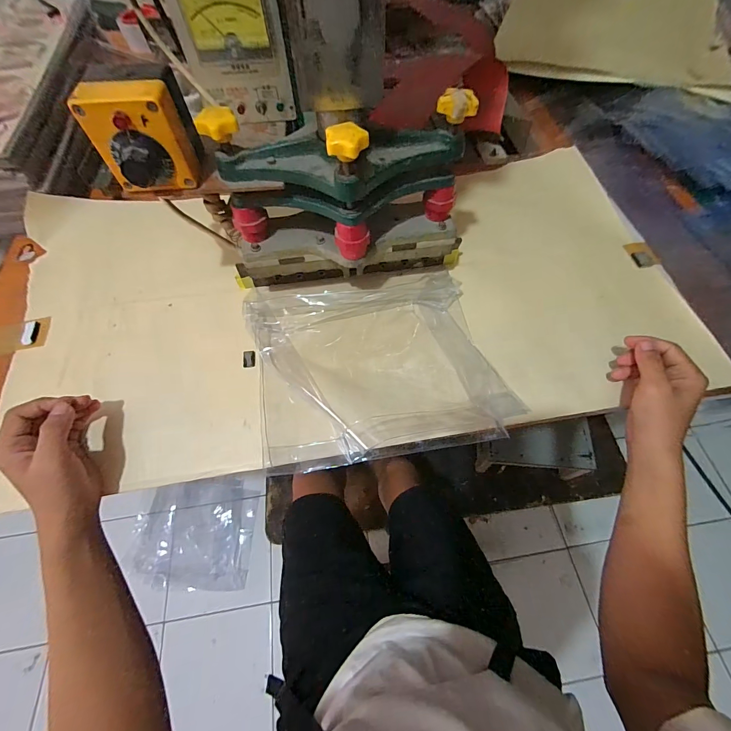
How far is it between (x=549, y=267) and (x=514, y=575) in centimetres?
101.3

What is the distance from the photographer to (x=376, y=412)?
0.402 m

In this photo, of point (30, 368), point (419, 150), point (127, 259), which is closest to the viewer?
point (419, 150)

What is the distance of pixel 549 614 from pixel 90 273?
1.396m

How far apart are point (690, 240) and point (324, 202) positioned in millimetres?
615

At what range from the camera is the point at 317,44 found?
261 mm

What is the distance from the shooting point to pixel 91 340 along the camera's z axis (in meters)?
0.455

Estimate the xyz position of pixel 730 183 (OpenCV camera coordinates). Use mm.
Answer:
(598, -297, 554)

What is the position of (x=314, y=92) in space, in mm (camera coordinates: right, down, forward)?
(-42, -222, 287)

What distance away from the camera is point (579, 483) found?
107.9 cm

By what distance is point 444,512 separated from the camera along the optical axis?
0.698 metres

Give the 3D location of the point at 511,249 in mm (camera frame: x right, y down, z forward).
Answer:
(222, -174, 519)

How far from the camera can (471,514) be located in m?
1.123

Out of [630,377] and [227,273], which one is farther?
[227,273]

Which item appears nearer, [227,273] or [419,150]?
[419,150]

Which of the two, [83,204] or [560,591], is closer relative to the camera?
[83,204]

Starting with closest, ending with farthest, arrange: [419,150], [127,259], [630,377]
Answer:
1. [419,150]
2. [630,377]
3. [127,259]

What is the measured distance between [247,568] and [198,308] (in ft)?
3.021

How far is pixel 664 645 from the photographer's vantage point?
0.316m

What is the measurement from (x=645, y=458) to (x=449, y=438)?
19.8cm

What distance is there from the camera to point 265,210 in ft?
1.328

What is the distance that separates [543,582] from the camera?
1.046 meters

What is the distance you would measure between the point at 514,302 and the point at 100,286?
0.593 m
